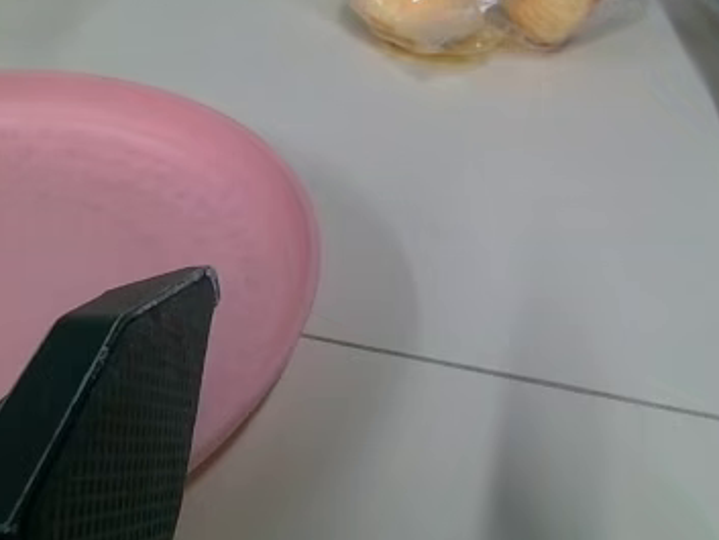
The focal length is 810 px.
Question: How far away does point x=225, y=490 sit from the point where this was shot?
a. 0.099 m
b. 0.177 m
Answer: b

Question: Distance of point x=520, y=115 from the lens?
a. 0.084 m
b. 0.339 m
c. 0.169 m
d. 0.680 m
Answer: b

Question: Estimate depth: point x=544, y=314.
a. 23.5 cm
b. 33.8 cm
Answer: a

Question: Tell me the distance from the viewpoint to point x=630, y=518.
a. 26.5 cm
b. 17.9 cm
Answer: b

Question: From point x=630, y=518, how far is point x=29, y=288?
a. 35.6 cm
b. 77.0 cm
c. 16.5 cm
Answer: c

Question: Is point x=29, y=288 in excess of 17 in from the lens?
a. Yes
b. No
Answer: b

